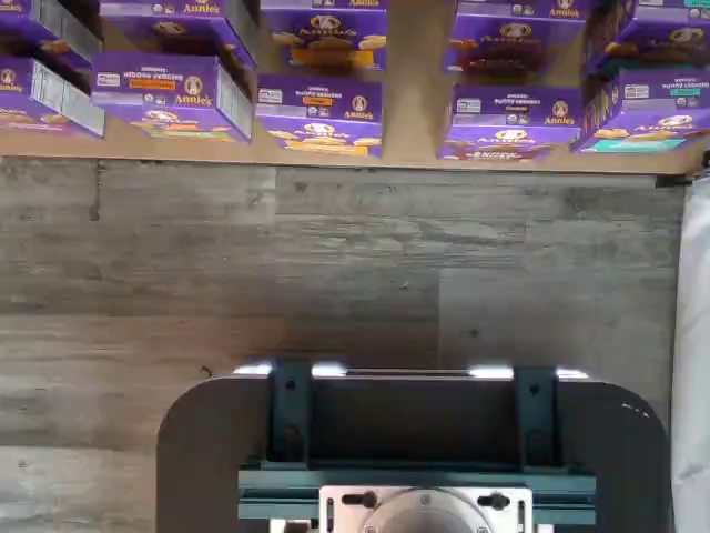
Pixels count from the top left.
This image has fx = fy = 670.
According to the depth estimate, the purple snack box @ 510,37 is 77.7 cm from the camera.
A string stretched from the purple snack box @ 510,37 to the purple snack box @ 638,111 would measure 16.9 cm.
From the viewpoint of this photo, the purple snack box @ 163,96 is 72.7 cm away.
